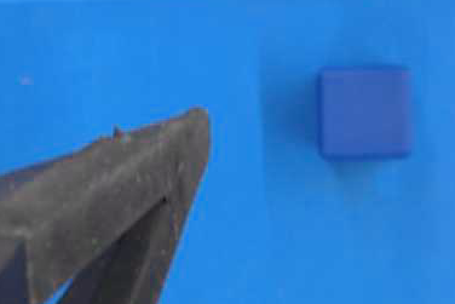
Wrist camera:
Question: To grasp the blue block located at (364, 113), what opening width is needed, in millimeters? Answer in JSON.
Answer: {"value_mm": 41}

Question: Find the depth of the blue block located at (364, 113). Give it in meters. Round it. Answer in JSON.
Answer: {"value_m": 0.34}

